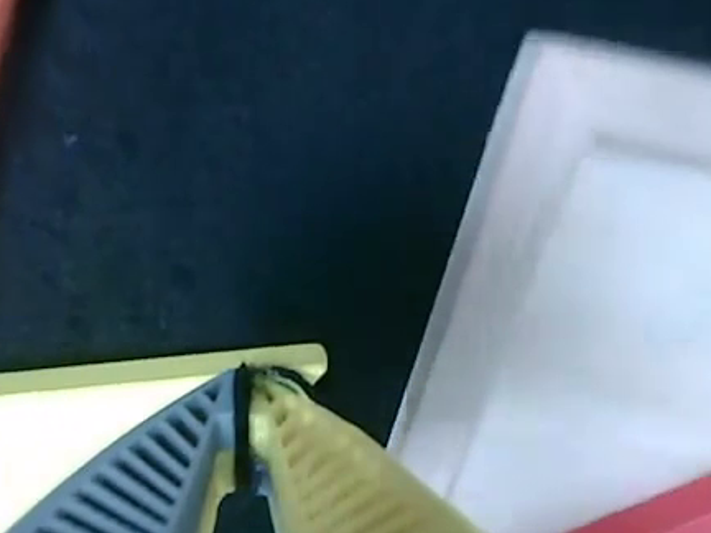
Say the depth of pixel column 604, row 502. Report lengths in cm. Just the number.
13.4
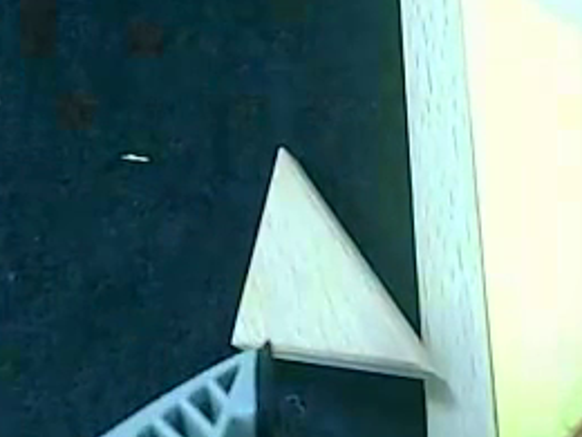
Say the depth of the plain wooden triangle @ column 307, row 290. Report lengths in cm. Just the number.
15.9
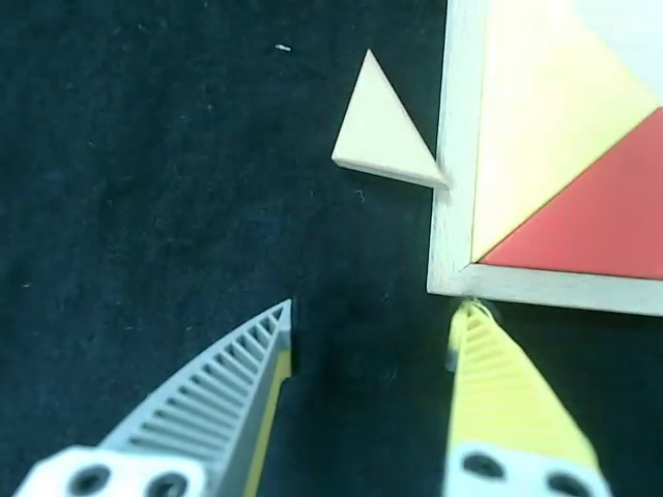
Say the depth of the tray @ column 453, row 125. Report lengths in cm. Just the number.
13.5
